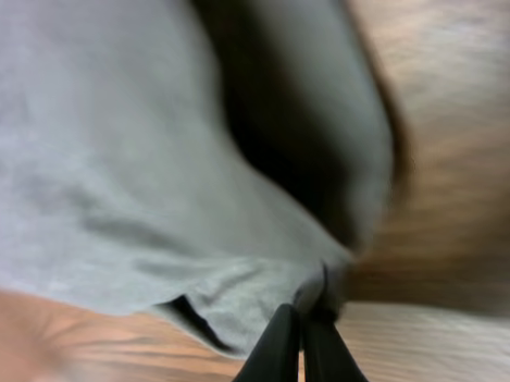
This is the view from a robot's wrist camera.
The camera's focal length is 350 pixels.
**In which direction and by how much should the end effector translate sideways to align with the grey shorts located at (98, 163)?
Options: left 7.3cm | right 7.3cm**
left 7.3cm

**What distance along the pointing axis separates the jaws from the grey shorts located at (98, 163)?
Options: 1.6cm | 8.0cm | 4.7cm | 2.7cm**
4.7cm

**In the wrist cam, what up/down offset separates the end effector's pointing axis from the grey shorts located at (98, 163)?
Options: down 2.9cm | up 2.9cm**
up 2.9cm

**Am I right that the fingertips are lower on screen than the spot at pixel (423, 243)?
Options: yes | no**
yes

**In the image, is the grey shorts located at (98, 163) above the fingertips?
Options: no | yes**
yes

